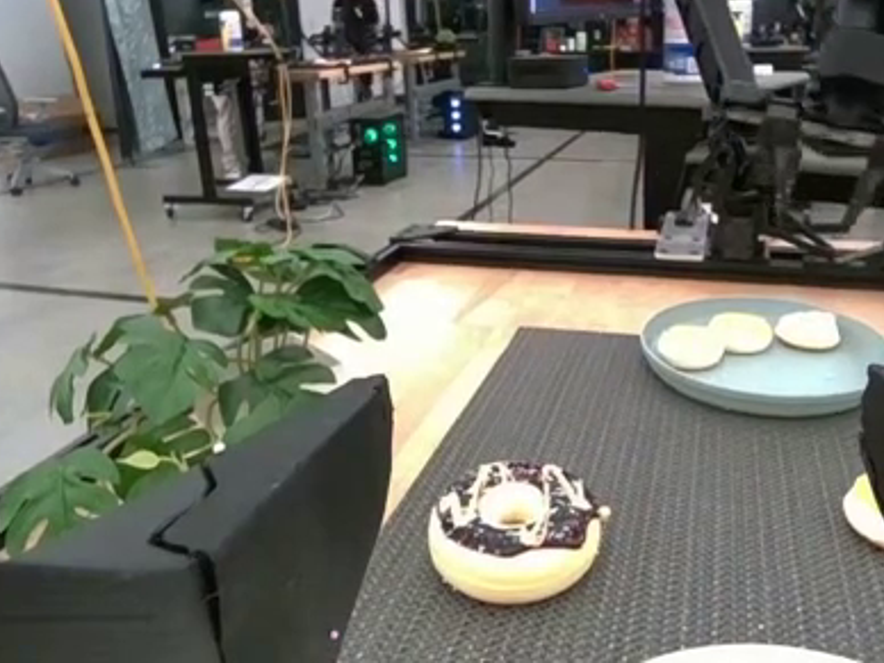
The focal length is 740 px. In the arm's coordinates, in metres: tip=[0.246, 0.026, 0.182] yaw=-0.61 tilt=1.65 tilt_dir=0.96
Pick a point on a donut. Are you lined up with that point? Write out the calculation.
Donut: at (518, 516)
Spot straight below the gripper: below the image
Gap right in the image ≈ -0.029 m
Gap up in the image ≈ 0.207 m
Image right, in the arm's axes = (cos(yaw), sin(yaw)) = (cos(-0.61), sin(-0.61)) = (0.820, -0.573)
Image up, in the arm's axes = (-sin(yaw), cos(yaw)) = (0.573, 0.820)
Move = gap right · image right + gap up · image up = -0.029 · (0.820, -0.573) + 0.207 · (0.573, 0.820) = (0.095, 0.186) m
New position = tip + move = (0.246, 0.026) + (0.095, 0.186) = (0.341, 0.212) m
Distance to move = √(0.095² + 0.186²) = 0.209 m
Lined up (within 0.02 m)? 0.209 ≥ 0.02, so no
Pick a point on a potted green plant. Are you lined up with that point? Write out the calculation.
Potted green plant: at (199, 367)
Spot straight below the gripper: below the image
Gap right in the image ≈ -0.184 m
Gap up in the image ≈ 0.229 m
Image right, in the arm's axes = (cos(yaw), sin(yaw)) = (cos(-0.61), sin(-0.61)) = (0.820, -0.573)
Image up, in the arm's axes = (-sin(yaw), cos(yaw)) = (0.573, 0.820)
Move = gap right · image right + gap up · image up = -0.184 · (0.820, -0.573) + 0.229 · (0.573, 0.820) = (-0.020, 0.293) m
New position = tip + move = (0.246, 0.026) + (-0.020, 0.293) = (0.226, 0.319) m
Distance to move = √((-0.020)² + 0.293²) = 0.294 m
Lined up (within 0.02 m)? 0.294 ≥ 0.02, so no
